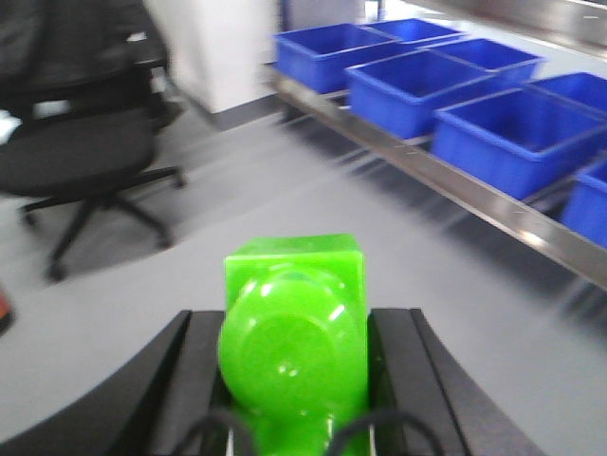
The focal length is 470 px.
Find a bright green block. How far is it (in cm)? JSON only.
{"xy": [294, 332], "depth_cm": 9.3}
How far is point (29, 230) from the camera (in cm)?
185.7
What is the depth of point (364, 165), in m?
2.111
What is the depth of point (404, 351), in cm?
9.6
